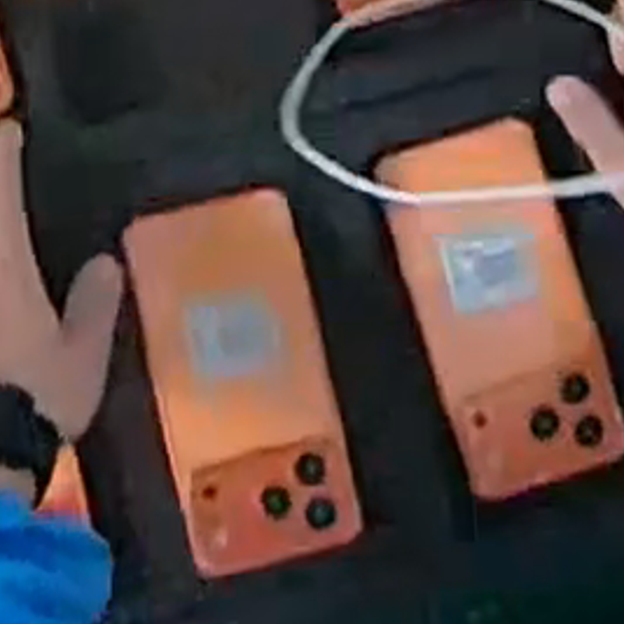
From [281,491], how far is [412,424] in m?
0.067

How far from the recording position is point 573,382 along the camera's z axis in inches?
29.34

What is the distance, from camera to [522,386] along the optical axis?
2.438 ft

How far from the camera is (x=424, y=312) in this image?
29.19 inches

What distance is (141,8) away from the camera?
73.8cm

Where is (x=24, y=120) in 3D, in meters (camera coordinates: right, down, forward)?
(-0.129, -0.086, 0.729)

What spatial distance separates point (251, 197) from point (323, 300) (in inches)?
2.26

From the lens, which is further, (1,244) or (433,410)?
(433,410)

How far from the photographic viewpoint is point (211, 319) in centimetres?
73.4

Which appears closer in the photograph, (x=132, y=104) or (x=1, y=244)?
(x=1, y=244)

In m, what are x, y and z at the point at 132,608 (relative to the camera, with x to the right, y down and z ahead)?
(-0.078, 0.127, 0.724)

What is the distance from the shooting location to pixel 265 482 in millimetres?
740

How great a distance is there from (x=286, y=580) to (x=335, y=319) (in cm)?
11.8

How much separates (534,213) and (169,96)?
6.94 inches

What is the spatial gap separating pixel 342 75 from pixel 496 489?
7.91 inches

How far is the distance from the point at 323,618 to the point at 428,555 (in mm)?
54

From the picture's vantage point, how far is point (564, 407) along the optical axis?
29.28 inches

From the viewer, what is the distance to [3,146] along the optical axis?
2.317 ft

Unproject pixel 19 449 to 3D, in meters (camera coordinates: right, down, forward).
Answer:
(-0.108, 0.050, 0.615)

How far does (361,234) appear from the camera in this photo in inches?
29.13
